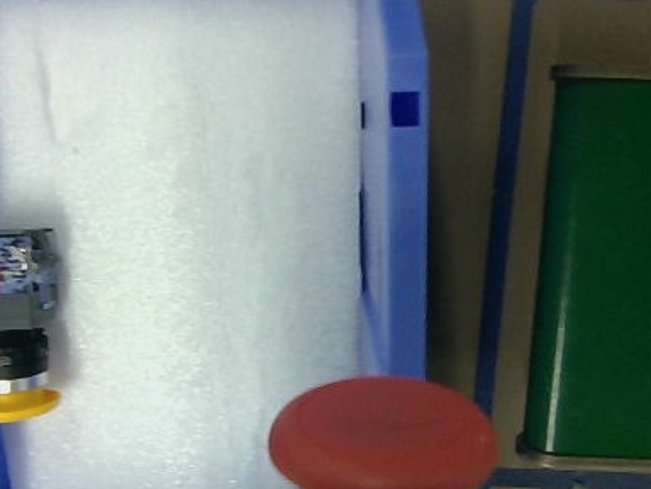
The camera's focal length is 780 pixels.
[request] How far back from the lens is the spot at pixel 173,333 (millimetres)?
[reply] It's 349 mm away.
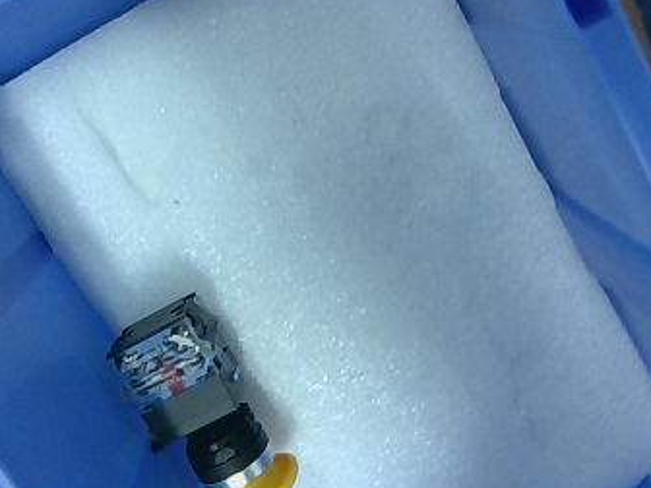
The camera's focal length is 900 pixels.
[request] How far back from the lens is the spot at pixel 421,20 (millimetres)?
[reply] It's 314 mm away.
